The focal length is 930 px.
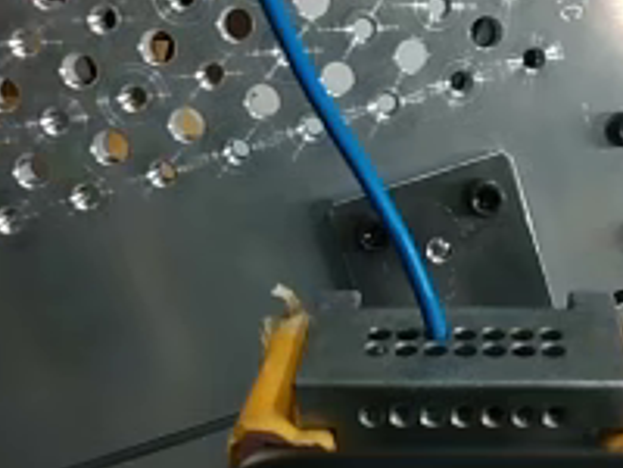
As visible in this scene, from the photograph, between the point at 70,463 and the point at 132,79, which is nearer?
the point at 132,79

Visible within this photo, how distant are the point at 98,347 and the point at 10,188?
4.6cm

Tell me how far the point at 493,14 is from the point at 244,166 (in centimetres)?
7.5

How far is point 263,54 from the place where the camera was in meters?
0.241

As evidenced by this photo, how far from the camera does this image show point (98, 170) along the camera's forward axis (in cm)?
24.9

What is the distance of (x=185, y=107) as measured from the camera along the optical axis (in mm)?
245

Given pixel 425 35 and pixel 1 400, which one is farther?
pixel 1 400

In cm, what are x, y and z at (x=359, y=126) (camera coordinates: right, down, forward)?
(1.2, -2.8, 24.3)

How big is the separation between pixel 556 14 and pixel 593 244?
0.062 metres

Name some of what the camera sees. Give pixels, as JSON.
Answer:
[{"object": "connector", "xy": [465, 360]}]

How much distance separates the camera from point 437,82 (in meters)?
0.239

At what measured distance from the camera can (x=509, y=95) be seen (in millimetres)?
240

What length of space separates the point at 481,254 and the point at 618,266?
39 mm

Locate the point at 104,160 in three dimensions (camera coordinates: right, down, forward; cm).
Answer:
(-5.2, -1.9, 24.9)

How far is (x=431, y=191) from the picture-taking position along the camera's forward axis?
0.791 feet

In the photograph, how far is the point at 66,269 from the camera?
25.5 centimetres

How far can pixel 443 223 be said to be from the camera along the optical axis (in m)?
0.242
